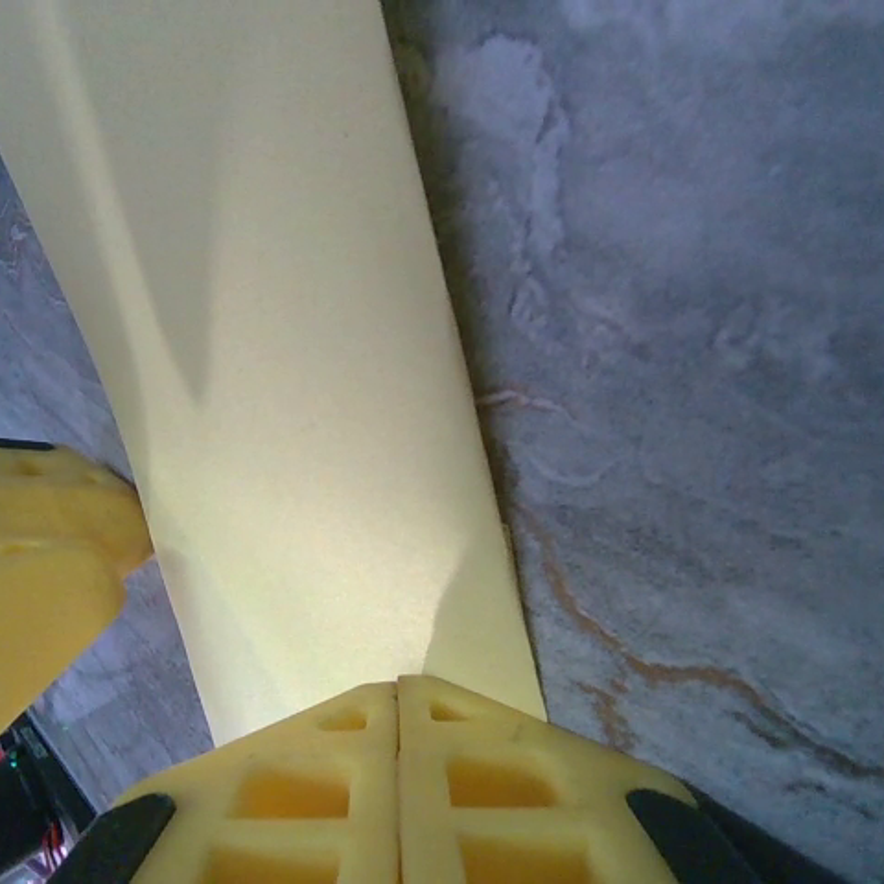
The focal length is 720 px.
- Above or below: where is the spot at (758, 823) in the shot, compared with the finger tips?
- In the shot, the spot at (758, 823) is below the finger tips.
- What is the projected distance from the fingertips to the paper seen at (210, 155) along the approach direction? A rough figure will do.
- 1 inch.
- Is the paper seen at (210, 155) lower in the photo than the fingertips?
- No.
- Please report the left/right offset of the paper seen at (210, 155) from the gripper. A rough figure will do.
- 1 inch to the left.
